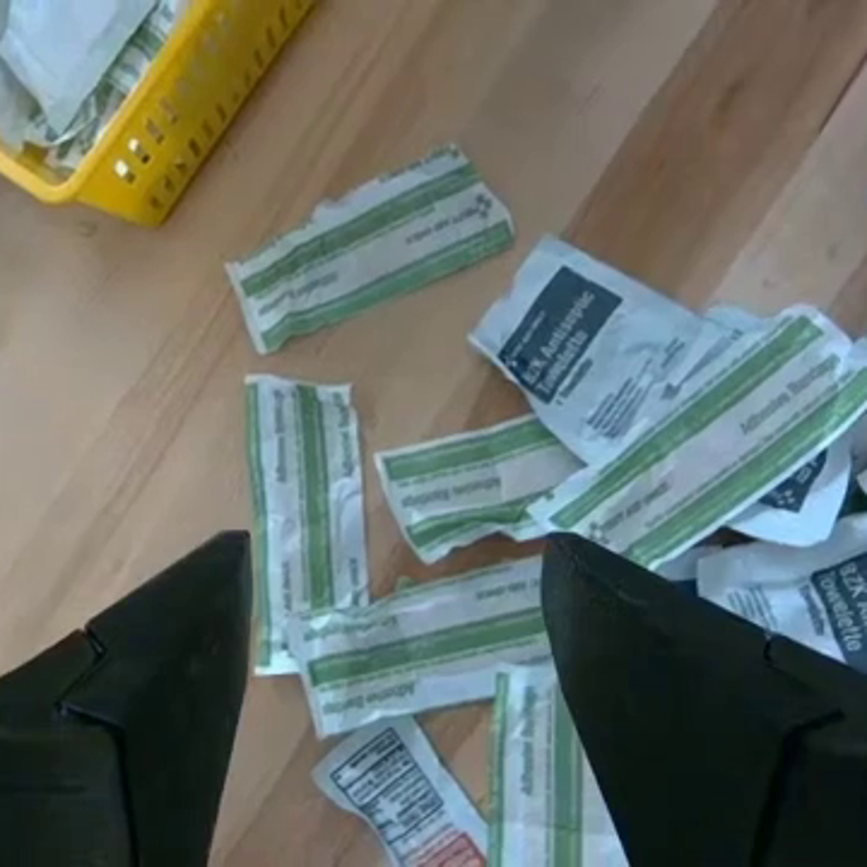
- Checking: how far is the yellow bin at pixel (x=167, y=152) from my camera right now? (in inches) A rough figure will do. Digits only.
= 9
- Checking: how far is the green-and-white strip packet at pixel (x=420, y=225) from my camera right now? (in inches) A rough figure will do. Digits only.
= 9
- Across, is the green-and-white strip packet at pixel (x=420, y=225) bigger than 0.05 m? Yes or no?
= No.
